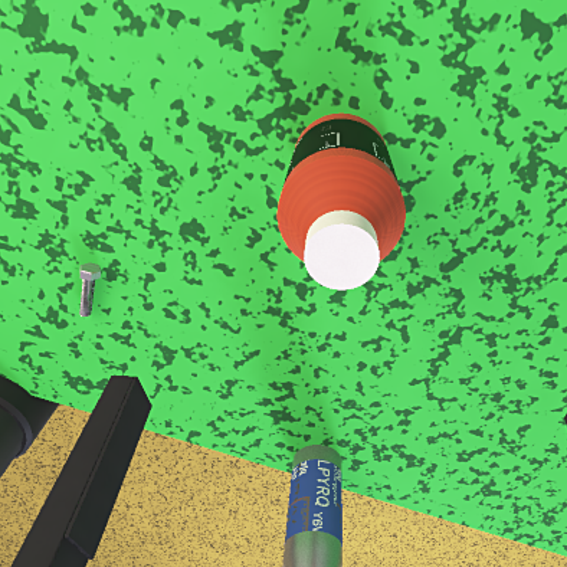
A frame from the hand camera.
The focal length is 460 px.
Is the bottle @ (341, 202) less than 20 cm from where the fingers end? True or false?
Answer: true
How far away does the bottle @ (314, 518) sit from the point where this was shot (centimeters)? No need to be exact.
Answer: 36
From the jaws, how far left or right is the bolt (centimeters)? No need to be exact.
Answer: left by 19
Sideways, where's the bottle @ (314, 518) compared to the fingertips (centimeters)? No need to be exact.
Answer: left by 3
